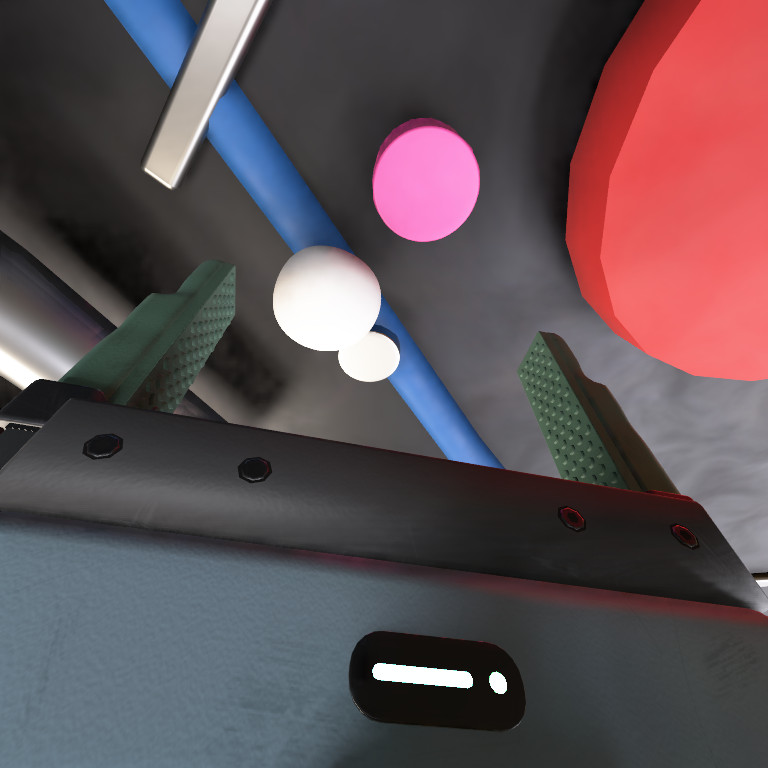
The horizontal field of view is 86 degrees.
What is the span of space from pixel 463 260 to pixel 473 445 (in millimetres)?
133

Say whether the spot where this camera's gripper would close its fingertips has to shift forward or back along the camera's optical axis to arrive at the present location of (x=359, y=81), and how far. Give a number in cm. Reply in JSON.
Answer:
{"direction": "forward", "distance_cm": 1.9}

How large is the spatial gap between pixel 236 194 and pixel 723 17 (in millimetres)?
190

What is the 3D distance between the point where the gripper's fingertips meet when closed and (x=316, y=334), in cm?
4.0

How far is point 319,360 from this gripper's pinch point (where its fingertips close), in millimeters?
115

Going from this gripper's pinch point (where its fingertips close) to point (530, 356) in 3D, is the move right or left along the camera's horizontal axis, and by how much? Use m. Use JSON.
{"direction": "right", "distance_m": 0.054}

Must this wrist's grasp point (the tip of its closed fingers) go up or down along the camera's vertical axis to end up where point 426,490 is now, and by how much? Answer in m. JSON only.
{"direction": "down", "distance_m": 0.040}

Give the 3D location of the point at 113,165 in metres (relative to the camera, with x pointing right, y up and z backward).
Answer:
(-0.126, 0.102, -0.190)

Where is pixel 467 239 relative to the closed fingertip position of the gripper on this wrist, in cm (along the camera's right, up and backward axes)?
(4.2, 5.2, -5.9)

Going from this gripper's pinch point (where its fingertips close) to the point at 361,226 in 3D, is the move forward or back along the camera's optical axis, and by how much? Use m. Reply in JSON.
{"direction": "forward", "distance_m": 0.055}

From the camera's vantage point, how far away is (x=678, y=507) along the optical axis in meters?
0.07

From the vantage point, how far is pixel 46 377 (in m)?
0.19

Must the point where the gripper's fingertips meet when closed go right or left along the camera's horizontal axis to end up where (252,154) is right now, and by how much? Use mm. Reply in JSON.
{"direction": "left", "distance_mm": 60}

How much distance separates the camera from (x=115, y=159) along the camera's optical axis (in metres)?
0.19

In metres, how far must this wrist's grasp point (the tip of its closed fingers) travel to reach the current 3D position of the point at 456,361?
0.12

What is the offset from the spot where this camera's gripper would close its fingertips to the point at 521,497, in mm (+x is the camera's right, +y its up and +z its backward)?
(21, -42, 84)

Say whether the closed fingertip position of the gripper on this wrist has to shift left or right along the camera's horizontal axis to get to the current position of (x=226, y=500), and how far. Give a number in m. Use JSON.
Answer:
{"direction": "left", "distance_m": 0.023}

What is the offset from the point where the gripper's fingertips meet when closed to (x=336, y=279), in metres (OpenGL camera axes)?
(-0.021, 0.020, -0.016)

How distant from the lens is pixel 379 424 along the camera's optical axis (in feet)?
0.96

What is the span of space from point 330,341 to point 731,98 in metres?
0.16
